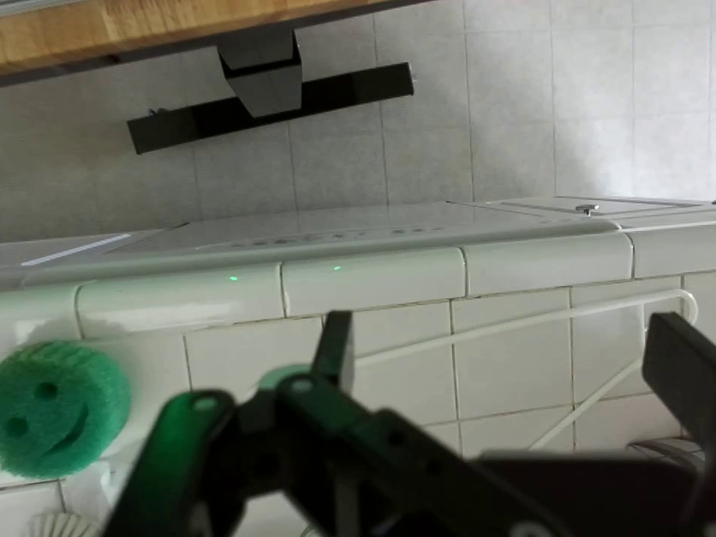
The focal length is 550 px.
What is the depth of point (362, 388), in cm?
47.4
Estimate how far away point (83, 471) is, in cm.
44.4
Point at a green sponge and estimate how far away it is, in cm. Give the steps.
Position in the image: (50, 396)
Endpoints: (3, 360), (98, 456)
Apparent size = sqrt((98 - 3)^2 + (456 - 360)^2) = 135 px
Actual size ≈ 9.7 cm
Depth = focal length * actual size / apparent size = 550 * 9.7 / 135 = 39.5 cm
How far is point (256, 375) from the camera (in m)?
0.46
